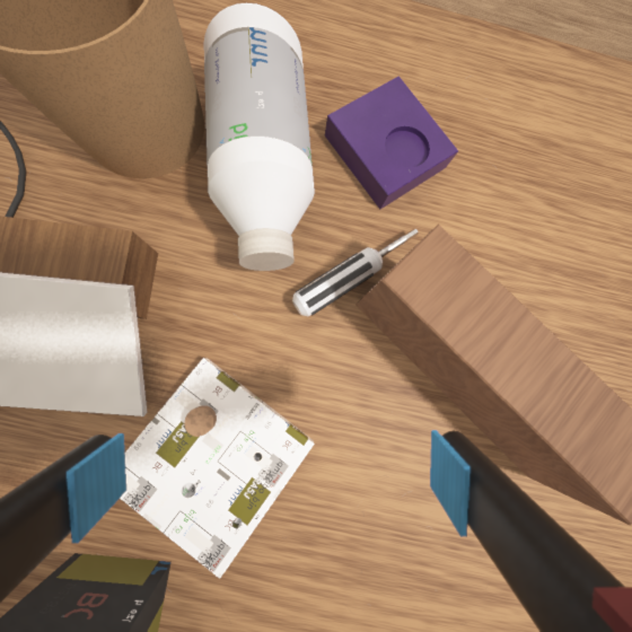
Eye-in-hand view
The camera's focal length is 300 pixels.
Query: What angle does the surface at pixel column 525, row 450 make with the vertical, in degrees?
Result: 0°
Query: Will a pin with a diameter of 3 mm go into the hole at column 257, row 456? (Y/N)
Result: Y
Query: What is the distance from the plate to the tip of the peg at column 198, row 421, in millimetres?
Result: 7 mm
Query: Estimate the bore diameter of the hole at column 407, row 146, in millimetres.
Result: 31 mm
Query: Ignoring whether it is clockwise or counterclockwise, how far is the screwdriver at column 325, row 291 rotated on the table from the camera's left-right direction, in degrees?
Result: 34°
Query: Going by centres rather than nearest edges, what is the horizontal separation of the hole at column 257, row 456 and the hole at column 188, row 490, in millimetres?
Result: 40 mm
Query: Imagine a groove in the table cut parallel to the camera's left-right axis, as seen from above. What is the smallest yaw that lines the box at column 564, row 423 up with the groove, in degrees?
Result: 45°
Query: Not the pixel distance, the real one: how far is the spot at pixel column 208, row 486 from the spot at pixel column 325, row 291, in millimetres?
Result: 127 mm
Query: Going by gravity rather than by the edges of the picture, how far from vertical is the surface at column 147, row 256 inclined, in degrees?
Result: 0°
